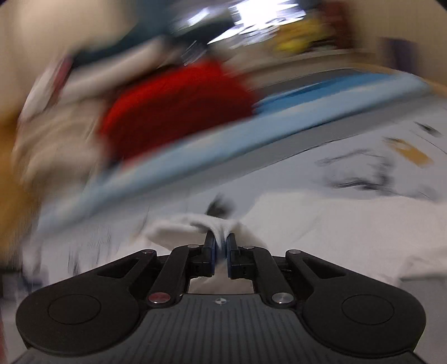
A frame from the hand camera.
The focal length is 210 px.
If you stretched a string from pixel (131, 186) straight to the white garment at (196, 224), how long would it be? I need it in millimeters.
Somewhere around 500 mm.
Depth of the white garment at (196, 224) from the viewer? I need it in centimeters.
That's 15.8 cm.
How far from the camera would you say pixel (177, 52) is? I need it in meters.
Depth: 0.681 m.
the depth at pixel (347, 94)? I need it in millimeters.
Approximately 581 mm.
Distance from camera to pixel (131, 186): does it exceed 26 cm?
Yes.
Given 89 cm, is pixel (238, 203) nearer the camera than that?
Yes.
